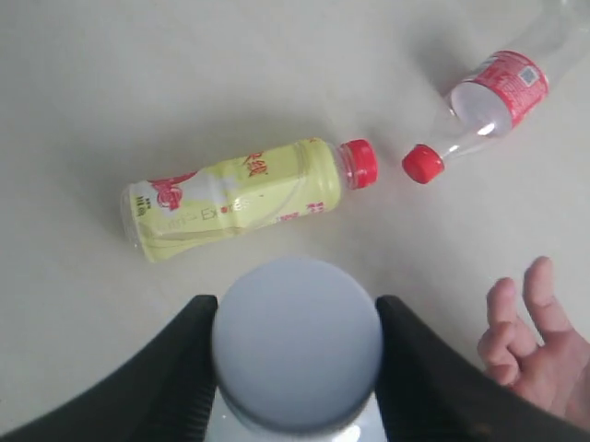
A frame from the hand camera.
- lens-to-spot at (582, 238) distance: 42.5 cm
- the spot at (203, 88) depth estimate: 41.5 cm
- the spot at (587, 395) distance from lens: 28.9 cm
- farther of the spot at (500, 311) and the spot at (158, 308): the spot at (158, 308)
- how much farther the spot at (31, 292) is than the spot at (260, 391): 28.3 cm
